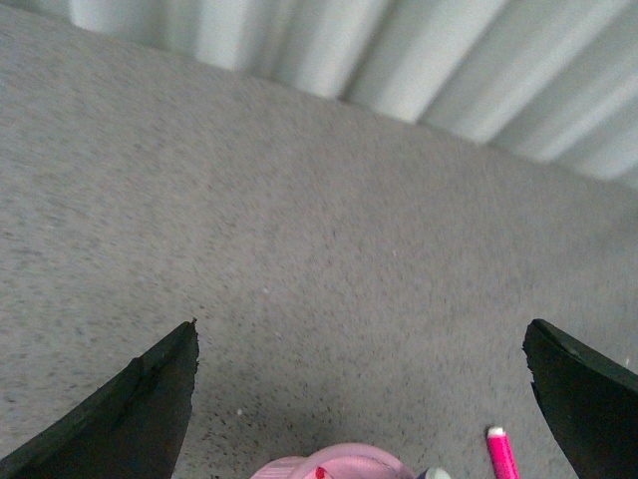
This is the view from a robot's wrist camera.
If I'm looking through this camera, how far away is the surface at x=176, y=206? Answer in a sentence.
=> From the lens, the surface at x=176, y=206 is about 0.336 m away.
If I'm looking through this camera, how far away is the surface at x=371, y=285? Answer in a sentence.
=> From the lens, the surface at x=371, y=285 is about 0.374 m away.
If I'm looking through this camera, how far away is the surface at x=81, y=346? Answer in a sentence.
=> From the lens, the surface at x=81, y=346 is about 0.256 m away.
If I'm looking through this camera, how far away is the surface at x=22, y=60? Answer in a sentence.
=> From the lens, the surface at x=22, y=60 is about 0.348 m away.
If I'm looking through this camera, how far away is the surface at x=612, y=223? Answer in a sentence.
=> From the lens, the surface at x=612, y=223 is about 0.615 m away.
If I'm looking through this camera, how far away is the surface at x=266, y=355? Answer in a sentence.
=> From the lens, the surface at x=266, y=355 is about 0.302 m away.
